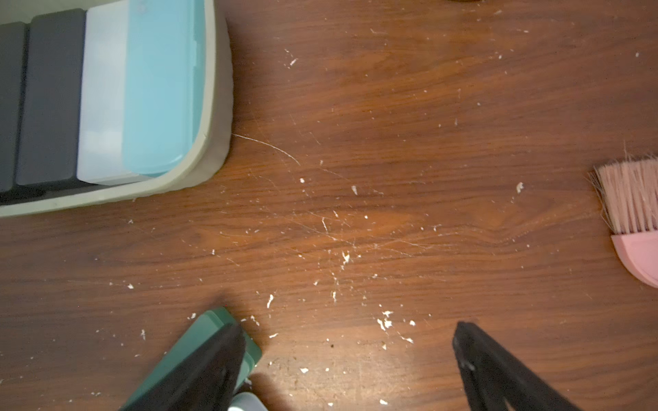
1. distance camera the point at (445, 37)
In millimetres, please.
I'd say 266 millimetres.
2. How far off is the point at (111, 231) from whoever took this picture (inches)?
It's roughly 10.7 inches from the lens.
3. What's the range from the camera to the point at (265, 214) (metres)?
Roughly 0.255 metres from the viewpoint.
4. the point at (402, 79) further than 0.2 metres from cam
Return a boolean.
True
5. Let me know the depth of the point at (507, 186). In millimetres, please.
Its depth is about 237 millimetres.
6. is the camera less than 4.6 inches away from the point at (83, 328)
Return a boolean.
False
